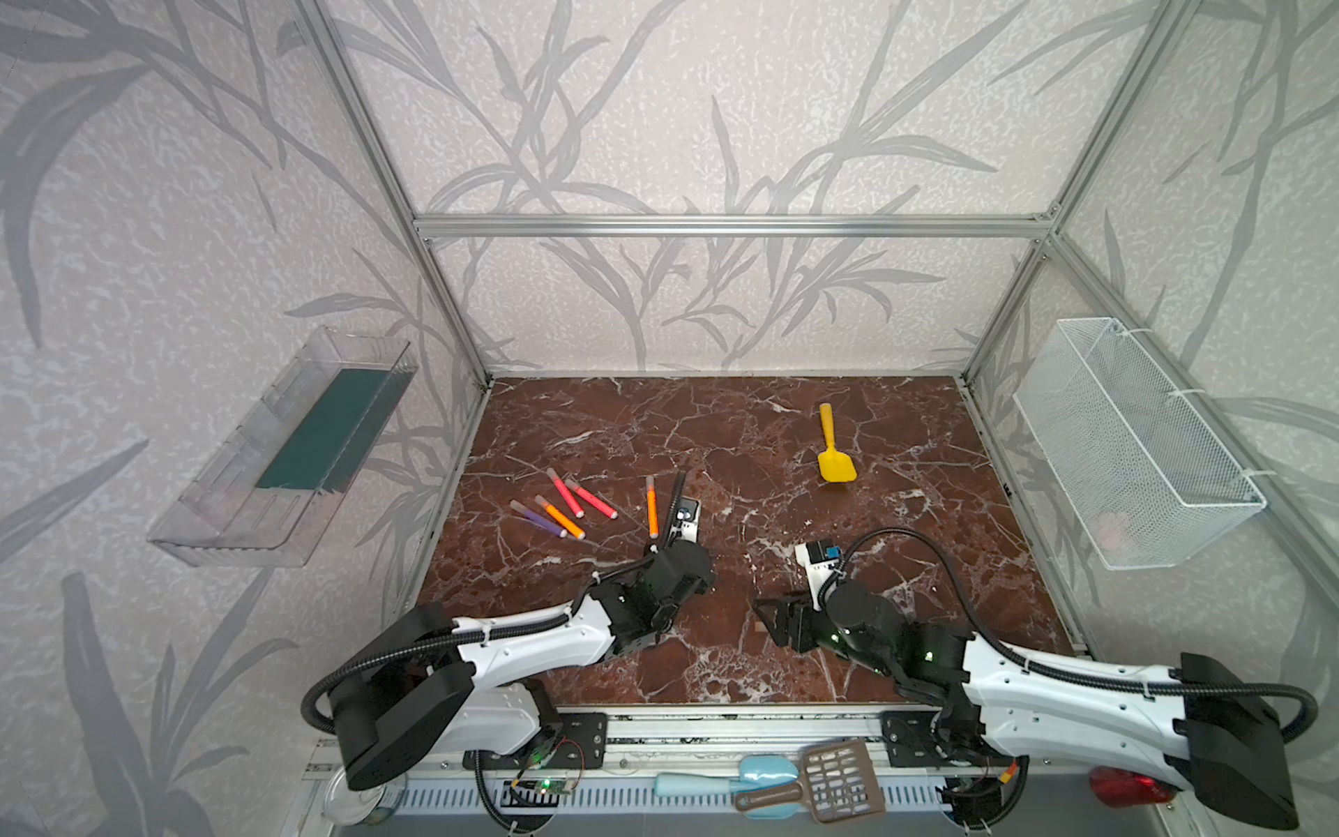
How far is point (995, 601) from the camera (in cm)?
89.7
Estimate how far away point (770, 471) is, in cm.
106.7
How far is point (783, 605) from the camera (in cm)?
69.6
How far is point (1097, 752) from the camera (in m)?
0.535
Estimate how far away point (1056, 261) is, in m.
0.970
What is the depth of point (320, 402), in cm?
74.7
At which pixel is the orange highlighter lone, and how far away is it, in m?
(578, 532), 0.965 m
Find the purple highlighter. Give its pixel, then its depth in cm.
(517, 507), 100.1 cm
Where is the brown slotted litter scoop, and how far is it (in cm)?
(840, 782), 72.4 cm
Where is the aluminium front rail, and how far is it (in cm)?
(643, 734), 77.1 cm
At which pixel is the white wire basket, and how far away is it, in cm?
(1137, 499), 78.1 cm
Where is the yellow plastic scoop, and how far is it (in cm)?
(835, 466), 106.0 cm
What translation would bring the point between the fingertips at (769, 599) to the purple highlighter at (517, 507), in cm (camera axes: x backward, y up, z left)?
-21.4, 10.5, 46.4
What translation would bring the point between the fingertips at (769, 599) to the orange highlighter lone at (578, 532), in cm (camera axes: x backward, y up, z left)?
-17.7, 6.4, 33.7
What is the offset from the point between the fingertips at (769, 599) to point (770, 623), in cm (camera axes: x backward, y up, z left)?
5.8, -1.3, 0.5
